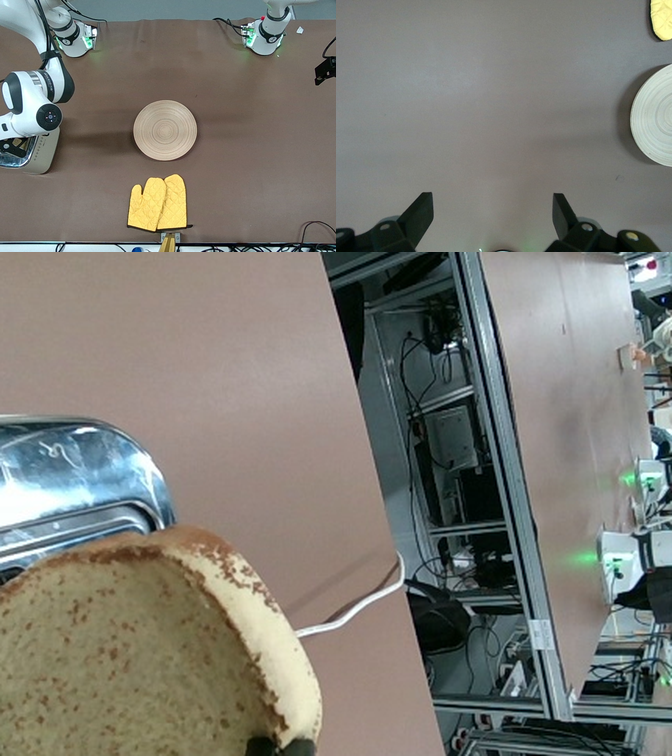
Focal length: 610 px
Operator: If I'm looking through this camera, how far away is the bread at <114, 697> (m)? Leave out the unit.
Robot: 0.173
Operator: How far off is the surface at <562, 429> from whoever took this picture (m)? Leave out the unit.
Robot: 1.710
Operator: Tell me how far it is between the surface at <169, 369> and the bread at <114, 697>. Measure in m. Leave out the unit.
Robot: 0.415
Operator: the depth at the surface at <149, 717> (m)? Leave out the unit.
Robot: 0.168
